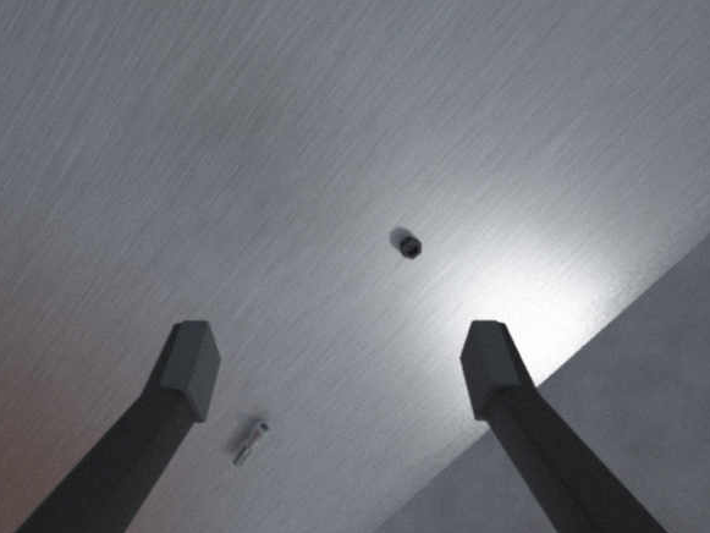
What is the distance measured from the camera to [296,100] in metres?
0.170

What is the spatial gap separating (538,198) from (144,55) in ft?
0.613

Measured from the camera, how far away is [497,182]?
20.9 centimetres

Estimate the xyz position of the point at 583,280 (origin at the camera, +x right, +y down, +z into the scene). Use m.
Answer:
(0.135, 0.008, 0.253)

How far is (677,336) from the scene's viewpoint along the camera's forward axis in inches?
22.40

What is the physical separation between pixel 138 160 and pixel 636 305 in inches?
27.14

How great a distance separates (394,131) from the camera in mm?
185

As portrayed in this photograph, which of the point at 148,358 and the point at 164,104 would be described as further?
the point at 148,358

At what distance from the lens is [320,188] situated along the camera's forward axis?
7.44 inches

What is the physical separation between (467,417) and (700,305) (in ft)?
1.563

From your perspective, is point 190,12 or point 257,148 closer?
point 190,12

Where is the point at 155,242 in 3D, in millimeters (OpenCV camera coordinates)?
(-87, -10, 183)

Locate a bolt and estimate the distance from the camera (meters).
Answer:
(256, 435), 0.238 meters

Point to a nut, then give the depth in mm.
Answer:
(413, 251), 213 mm

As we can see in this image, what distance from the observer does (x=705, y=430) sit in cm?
49.7

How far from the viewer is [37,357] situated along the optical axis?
194mm

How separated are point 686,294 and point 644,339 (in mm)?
81

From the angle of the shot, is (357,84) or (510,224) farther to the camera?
(510,224)

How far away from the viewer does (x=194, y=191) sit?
0.177 m
